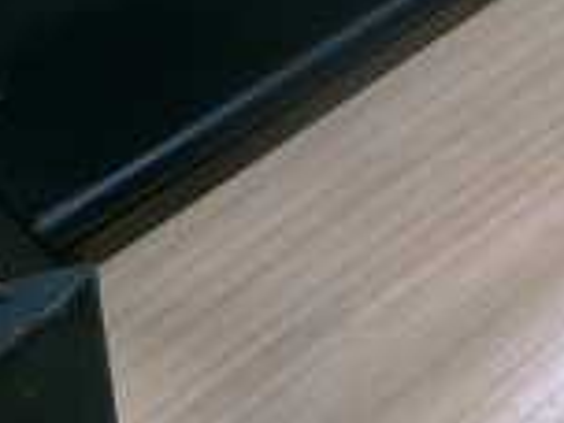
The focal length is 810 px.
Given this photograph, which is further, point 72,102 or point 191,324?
point 72,102

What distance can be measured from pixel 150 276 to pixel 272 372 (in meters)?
0.05

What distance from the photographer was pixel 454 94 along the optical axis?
234mm

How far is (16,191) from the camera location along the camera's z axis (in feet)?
0.80

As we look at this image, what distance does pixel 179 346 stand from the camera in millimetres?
208

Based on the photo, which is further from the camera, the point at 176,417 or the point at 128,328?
the point at 128,328

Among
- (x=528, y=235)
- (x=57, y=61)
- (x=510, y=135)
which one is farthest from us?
(x=57, y=61)

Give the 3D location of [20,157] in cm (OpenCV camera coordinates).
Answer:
(-7.5, -1.5, 25.4)

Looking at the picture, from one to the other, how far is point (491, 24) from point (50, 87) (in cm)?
14.2

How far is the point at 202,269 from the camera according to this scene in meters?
0.22

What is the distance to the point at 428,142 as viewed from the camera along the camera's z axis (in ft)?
0.74

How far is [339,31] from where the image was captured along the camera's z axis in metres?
0.24

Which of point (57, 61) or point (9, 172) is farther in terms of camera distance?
point (57, 61)

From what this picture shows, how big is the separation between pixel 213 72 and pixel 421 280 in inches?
3.86

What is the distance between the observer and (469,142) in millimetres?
220

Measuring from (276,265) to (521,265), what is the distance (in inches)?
2.53

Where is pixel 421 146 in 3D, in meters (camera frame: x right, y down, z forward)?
(0.040, -0.018, 0.225)

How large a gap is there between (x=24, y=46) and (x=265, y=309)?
0.15 m

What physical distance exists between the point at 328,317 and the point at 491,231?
46 mm

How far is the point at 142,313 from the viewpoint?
220 mm

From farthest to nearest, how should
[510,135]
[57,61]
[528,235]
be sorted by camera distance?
[57,61], [510,135], [528,235]

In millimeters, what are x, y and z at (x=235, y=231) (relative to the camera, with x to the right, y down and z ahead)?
(-12, 6, 228)

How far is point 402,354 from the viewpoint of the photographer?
184mm
